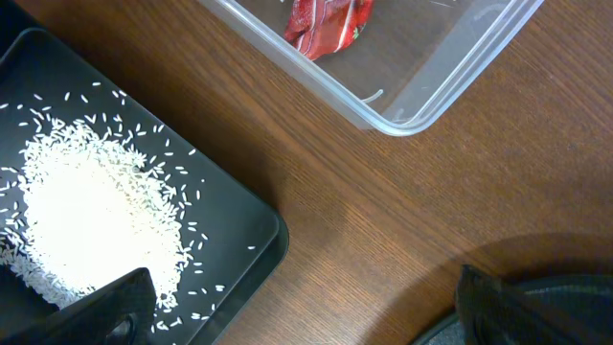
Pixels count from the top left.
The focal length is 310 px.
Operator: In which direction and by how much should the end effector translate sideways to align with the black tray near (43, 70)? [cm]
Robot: 20.2 cm to the left to line up with the black tray near (43, 70).
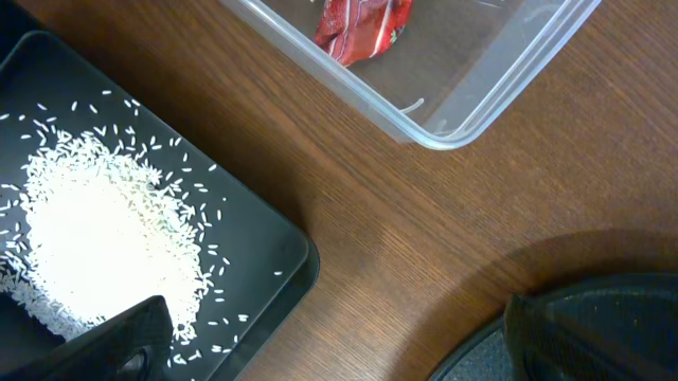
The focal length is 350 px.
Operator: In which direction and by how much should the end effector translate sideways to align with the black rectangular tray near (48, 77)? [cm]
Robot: 20.2 cm to the left to line up with the black rectangular tray near (48, 77).
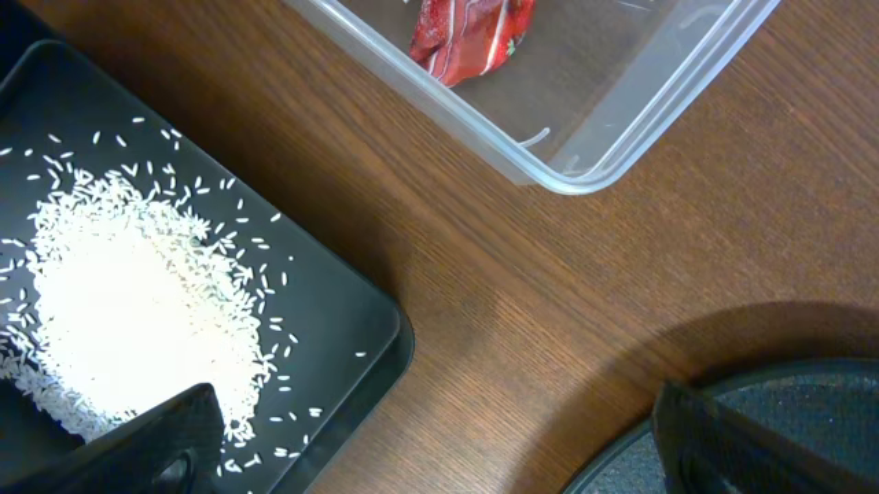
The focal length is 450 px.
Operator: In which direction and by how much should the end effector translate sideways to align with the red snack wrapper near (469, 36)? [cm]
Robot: 1.4 cm to the right to line up with the red snack wrapper near (469, 36).
